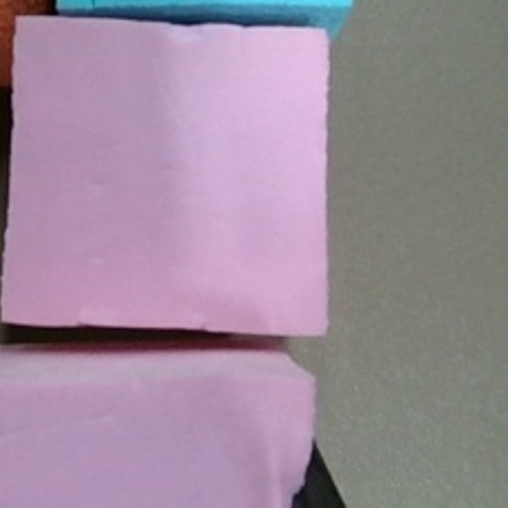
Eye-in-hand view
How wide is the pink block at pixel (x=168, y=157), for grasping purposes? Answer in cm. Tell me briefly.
About 5.9 cm.
